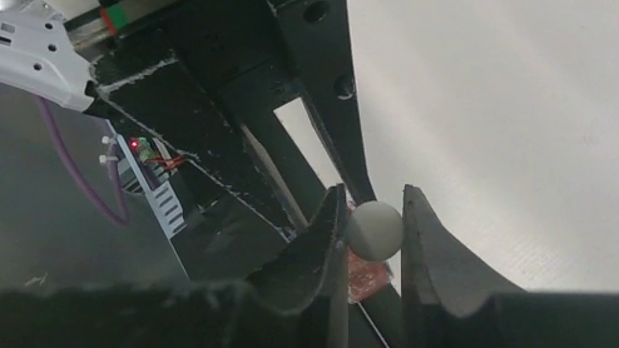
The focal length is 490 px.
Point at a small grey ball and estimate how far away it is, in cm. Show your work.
Position in the image: (374, 232)
Endpoints: (374, 202), (374, 261)
Size in the image = 261 − 202 = 59 px
Real size ≈ 1.5 cm
Distance = focal length × real size ÷ size in the image = 490 × 1.5 ÷ 59 = 12.5 cm
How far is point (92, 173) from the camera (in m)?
0.548
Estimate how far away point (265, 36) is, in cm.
15.9
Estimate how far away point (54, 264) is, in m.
0.522
